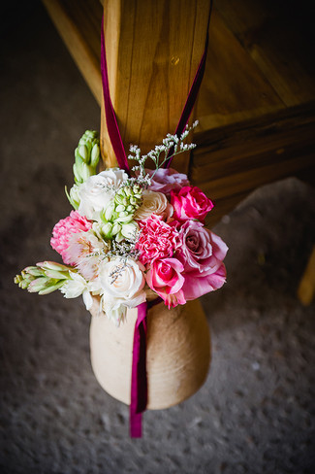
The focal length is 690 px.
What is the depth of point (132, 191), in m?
0.763
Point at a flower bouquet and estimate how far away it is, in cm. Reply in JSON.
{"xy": [137, 265], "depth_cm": 77.3}
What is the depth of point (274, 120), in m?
0.953
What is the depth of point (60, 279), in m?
0.824
